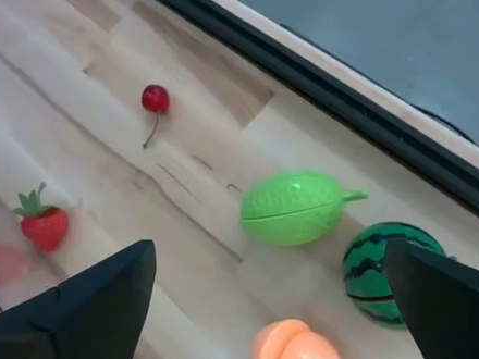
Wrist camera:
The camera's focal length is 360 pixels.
To center the peach at (297, 354) on the tool axis, the gripper moves 1.9 cm right and 10.1 cm down.
The side offset from the fingertips to the green fruit at (297, 207) works out to 2.1 cm right.
Only counting the approach direction, the peach at (297, 354) is forward of the fingertip plane by 6.3 cm.
